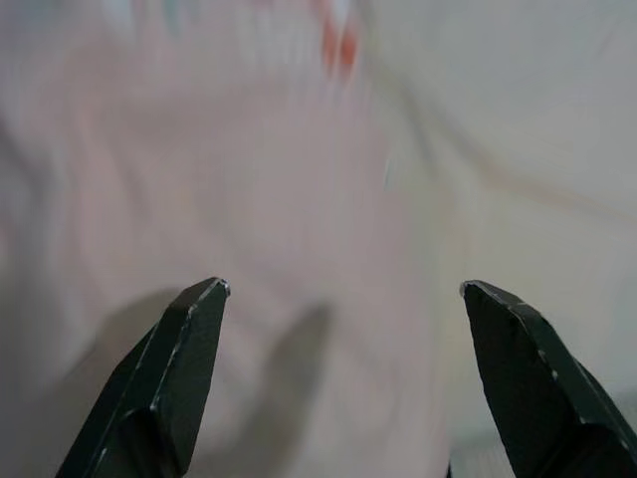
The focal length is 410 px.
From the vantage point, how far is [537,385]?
0.254ft

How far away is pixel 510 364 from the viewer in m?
0.09

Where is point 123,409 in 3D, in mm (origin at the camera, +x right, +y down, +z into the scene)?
(-32, 28, 66)

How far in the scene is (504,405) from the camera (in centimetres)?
8.6

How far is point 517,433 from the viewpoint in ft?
0.26

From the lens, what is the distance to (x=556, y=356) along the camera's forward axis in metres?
0.08

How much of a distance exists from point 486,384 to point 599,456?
3.0 cm

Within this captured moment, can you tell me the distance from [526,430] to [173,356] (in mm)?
69

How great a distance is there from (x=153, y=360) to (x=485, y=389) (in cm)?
7.4

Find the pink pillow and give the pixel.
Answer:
[250, 199]

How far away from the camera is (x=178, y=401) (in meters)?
0.08

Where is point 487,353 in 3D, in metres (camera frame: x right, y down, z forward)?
(0.040, 0.028, 0.097)

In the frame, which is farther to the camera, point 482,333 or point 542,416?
point 482,333

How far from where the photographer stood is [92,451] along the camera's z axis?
6.2 cm

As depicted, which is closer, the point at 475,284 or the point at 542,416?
the point at 542,416

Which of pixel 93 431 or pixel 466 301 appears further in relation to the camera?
pixel 466 301

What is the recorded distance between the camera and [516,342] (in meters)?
0.09
